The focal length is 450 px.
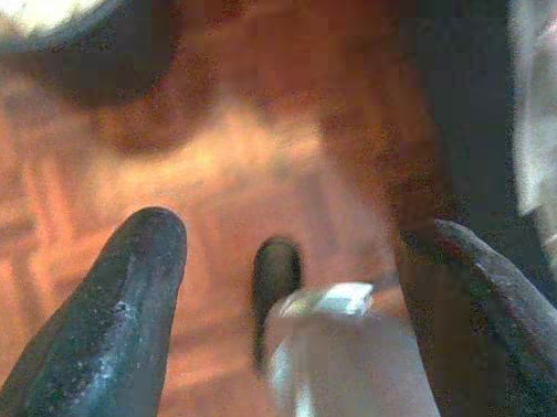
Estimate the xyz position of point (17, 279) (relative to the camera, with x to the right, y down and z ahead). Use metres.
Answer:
(-0.372, 0.101, 0.612)

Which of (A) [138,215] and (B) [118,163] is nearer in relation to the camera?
(A) [138,215]

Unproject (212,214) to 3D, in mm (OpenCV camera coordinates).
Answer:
(-95, 9, 636)

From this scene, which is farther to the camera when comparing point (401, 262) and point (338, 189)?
point (338, 189)

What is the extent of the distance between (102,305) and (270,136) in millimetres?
595

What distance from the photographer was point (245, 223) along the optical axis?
0.64 metres

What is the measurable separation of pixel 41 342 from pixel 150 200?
590mm

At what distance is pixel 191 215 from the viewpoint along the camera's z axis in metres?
0.63

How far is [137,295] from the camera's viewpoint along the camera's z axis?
0.07 metres

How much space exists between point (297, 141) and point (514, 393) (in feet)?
1.96

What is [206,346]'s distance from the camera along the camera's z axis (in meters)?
0.63

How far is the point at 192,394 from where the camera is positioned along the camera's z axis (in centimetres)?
62.2

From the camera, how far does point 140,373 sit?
65 mm

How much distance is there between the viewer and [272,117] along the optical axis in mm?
647

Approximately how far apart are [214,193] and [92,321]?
0.58m

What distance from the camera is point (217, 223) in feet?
2.09

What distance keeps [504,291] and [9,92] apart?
71.8cm

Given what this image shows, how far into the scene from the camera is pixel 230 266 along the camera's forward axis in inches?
24.97

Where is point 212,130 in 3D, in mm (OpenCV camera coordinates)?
(-96, -113, 640)

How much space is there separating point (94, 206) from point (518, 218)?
1.765 ft

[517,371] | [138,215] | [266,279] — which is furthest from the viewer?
[266,279]

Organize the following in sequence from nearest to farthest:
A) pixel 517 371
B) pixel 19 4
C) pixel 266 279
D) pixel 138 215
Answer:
1. pixel 517 371
2. pixel 138 215
3. pixel 19 4
4. pixel 266 279
